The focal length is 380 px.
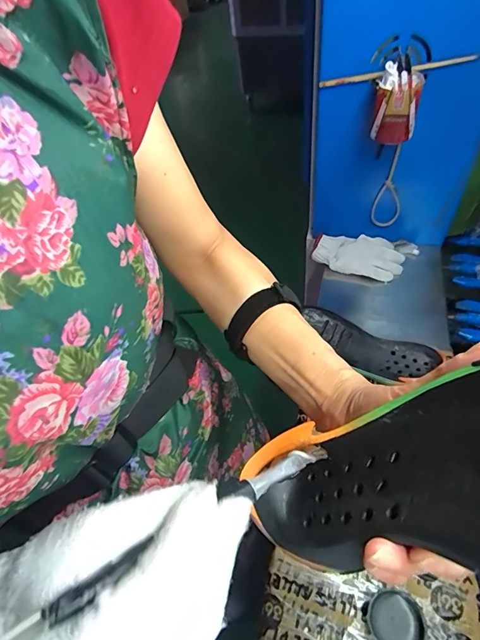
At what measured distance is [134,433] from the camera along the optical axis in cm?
32.7

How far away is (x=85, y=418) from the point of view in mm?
224

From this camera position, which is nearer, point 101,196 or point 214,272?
point 101,196

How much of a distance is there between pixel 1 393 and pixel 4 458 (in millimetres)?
36

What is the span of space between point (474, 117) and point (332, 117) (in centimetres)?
25.1

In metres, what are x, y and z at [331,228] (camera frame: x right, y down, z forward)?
(0.211, -0.210, 0.869)

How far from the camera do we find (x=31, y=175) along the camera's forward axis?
0.552 feet

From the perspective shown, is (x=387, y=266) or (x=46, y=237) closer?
(x=46, y=237)

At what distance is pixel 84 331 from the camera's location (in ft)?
0.65

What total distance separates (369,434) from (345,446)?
0.058 ft

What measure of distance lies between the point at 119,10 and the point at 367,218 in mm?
705

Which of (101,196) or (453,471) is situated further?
(101,196)

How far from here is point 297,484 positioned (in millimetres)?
261

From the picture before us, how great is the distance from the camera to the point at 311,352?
300mm

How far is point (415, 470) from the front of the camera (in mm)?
198

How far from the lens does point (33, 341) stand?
17.8 centimetres

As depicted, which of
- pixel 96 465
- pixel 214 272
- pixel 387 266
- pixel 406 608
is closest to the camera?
pixel 96 465

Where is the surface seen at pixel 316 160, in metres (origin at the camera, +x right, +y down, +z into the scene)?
(0.165, -0.344, 0.819)

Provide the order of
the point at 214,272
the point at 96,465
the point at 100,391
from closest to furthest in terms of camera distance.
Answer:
the point at 100,391
the point at 96,465
the point at 214,272

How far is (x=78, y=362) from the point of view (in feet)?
0.66

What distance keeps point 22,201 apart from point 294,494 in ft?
0.77

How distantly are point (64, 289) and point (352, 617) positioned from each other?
0.50 m

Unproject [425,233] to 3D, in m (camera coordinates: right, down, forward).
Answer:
(0.403, -0.188, 0.823)
